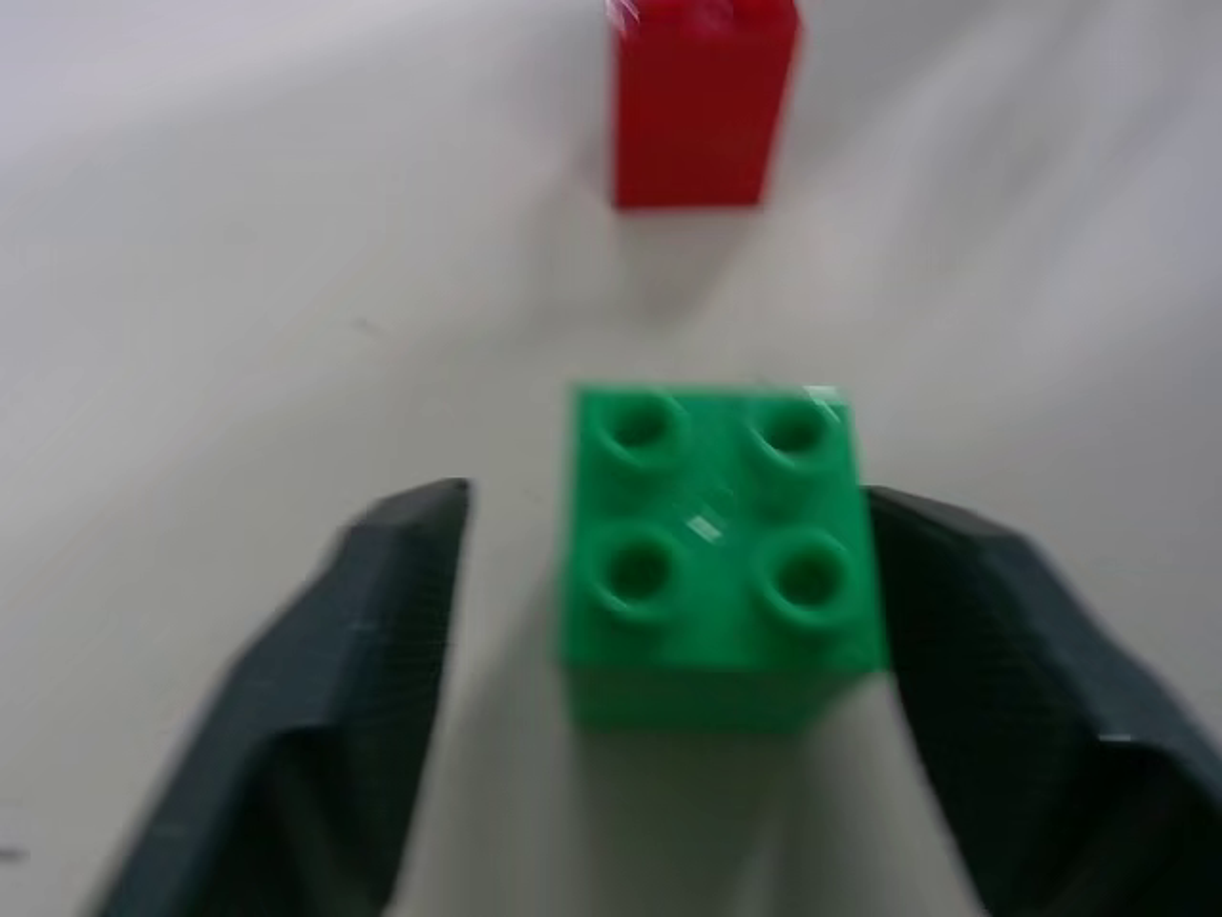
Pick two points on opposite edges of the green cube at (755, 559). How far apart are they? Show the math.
True size ≈ 3.2 cm
Edges: (566, 558), (873, 561)
Size in pixels = √((873 − 566)² + (561 − 558)²) = 307 px
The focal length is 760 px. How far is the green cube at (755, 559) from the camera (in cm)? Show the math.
Distance from the camera = focal length × true size / size in pixels = 760 × 3.2 / 307 = 7.9 cm
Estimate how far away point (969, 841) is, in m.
0.07
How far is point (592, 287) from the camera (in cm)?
14.2
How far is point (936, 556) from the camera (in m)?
0.08
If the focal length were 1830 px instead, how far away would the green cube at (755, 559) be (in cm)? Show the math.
Distance from the camera = focal length × true size / size in pixels = 1830 × 3.2 / 307 = 19.1 cm
